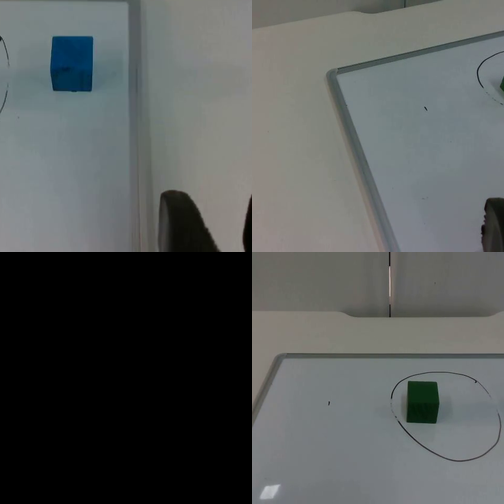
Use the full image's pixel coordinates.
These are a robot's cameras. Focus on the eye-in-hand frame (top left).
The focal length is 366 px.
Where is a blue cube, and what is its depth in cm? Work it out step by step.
Position in the image: (72, 64)
Endpoints: (71, 36), (71, 91)
Apparent span = 91 − 36 = 55 px
Real span ≈ 6.7 cm
Depth = focal length × real span ÷ apparent span = 366 × 6.7 ÷ 55 = 44.6 cm
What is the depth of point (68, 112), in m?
0.446
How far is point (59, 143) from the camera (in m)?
0.427
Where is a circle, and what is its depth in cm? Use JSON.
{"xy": [7, 82], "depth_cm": 47.0}
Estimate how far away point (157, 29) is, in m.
0.506
